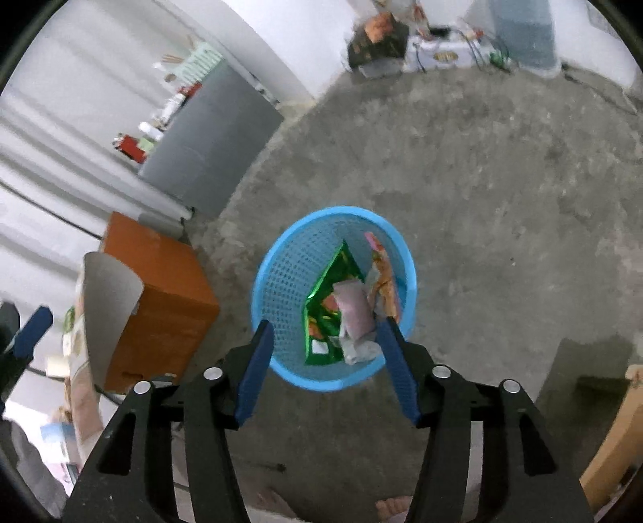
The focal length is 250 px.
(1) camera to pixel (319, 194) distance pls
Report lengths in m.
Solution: ~0.70m
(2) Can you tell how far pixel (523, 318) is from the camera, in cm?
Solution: ~35cm
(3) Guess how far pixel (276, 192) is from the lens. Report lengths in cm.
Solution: ~81cm
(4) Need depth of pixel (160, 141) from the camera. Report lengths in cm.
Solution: ~65cm
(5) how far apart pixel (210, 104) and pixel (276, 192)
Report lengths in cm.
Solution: ~46cm
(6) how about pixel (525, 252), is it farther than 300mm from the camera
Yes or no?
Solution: yes
